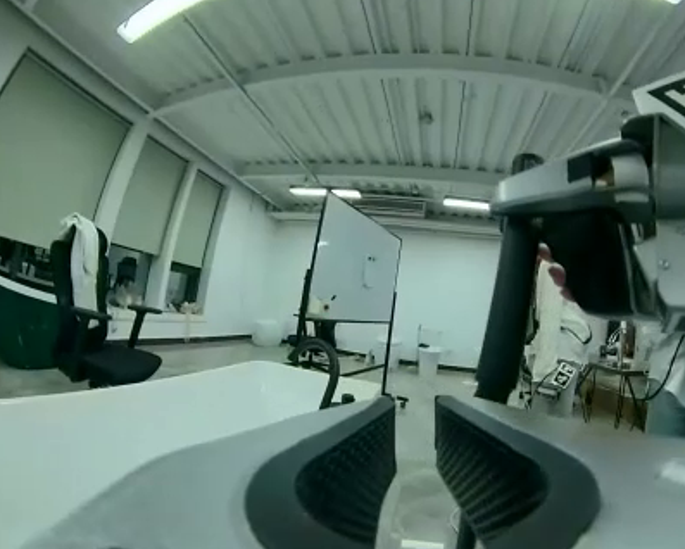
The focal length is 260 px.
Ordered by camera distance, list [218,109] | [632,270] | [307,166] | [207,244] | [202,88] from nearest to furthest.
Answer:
[632,270] < [202,88] < [218,109] < [307,166] < [207,244]

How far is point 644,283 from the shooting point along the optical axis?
0.314ft

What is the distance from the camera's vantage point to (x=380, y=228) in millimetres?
2439

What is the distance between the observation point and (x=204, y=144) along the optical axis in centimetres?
353.0

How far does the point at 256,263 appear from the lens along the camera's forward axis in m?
5.261

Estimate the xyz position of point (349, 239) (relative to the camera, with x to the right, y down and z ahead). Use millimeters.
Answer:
(50, -279, 2065)

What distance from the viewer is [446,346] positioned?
4.248m

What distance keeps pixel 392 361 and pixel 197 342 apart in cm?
318.7

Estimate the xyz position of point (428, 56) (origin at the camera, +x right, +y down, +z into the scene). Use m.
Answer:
(0.574, -1.724, 1.604)

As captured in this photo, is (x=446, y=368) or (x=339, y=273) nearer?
(x=339, y=273)

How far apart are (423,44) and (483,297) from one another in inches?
154.98

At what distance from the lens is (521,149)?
7.701ft

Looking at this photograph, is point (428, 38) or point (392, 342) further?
point (392, 342)

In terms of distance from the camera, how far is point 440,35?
1.420 m

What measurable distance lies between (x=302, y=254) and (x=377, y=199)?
1904 millimetres

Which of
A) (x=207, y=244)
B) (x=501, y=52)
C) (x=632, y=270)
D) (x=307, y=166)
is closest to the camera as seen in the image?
(x=632, y=270)

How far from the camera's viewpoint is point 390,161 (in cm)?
338.0

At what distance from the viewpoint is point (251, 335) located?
5263mm

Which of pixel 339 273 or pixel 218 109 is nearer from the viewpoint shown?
pixel 339 273

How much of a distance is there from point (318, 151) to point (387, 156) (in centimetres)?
96.6

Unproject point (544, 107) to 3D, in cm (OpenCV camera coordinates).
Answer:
(176.1, -158.5, 167.7)

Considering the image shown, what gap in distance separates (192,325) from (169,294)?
0.586 m

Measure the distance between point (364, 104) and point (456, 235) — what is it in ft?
9.834
